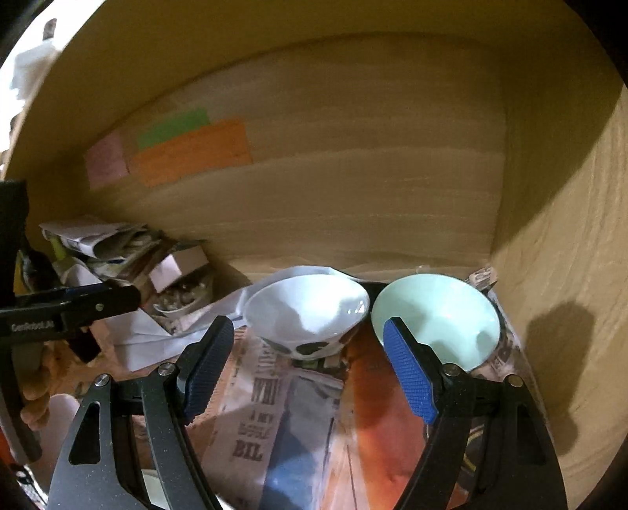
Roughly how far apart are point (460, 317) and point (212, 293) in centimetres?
34.7

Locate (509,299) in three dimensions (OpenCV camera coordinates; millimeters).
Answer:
(240, 46, 211)

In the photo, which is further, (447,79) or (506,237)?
(506,237)

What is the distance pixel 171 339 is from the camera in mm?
297

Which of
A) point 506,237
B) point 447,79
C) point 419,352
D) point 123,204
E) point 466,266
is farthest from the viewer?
point 123,204

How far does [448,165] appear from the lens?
22.7 centimetres

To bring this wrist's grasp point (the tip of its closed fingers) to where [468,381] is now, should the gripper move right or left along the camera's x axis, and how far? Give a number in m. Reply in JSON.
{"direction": "right", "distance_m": 0.054}

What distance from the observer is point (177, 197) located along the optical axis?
32.2 centimetres

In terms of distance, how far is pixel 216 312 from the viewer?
0.311 metres

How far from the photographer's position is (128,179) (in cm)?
31.6

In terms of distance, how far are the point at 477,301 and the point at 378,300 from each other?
0.398ft

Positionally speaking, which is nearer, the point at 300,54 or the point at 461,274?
the point at 300,54

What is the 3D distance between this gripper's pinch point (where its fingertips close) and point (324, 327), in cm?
17.7

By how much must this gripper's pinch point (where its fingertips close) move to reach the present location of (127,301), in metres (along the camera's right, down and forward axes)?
(-0.125, -0.008, 0.002)

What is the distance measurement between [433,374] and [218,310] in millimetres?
294

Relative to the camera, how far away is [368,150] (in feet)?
0.796

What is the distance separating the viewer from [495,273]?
0.250 m

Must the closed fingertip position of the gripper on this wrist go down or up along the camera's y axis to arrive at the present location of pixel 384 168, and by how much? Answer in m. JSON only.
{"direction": "up", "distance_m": 0.139}

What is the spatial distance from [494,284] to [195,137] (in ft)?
1.448

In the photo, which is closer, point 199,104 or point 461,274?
point 199,104

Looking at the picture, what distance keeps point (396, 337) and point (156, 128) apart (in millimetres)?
376

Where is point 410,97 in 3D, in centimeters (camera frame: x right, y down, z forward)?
(10.9, -17.2, 19.6)

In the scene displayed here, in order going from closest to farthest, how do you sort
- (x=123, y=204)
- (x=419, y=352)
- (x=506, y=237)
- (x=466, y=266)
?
(x=419, y=352)
(x=506, y=237)
(x=466, y=266)
(x=123, y=204)

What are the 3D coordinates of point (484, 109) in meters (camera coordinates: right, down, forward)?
(0.197, -0.168, 0.175)

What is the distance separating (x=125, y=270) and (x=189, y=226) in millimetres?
124

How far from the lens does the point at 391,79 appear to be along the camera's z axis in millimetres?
190

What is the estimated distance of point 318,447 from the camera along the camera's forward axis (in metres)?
0.172
